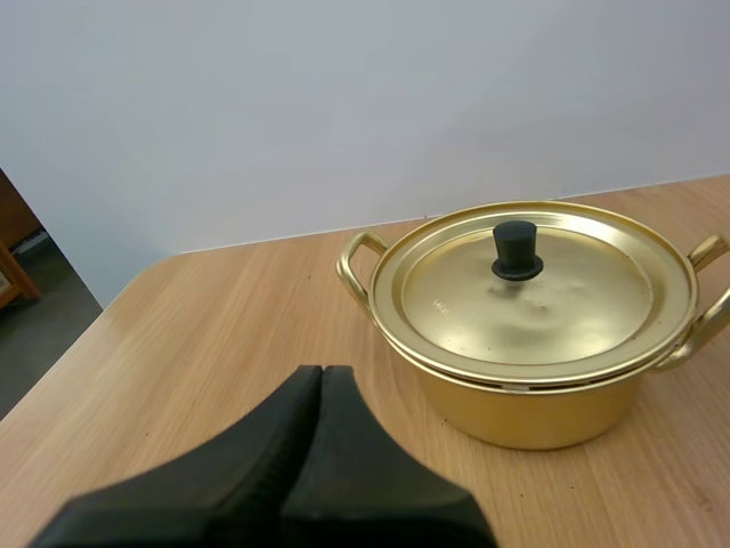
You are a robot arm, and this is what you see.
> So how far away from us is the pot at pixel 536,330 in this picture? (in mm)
207
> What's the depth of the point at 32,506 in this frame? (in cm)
27
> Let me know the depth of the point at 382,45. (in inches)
16
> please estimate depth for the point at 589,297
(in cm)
22
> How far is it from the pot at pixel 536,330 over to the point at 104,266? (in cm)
54
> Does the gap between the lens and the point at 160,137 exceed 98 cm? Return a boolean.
False
